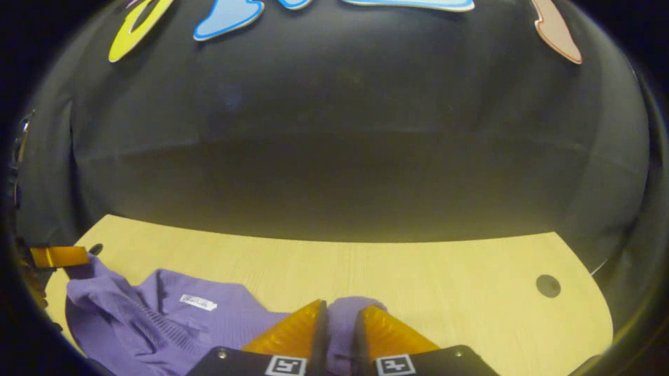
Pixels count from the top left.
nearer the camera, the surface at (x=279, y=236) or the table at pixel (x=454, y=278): table at pixel (x=454, y=278)
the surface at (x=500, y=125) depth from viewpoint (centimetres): 21.1
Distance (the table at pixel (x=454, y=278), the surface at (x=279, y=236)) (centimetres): 26.0
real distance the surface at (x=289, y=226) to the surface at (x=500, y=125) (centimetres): 33.1
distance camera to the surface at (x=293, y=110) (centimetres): 24.0
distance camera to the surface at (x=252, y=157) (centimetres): 27.5
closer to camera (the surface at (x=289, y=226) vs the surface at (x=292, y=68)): surface at (x=292, y=68)
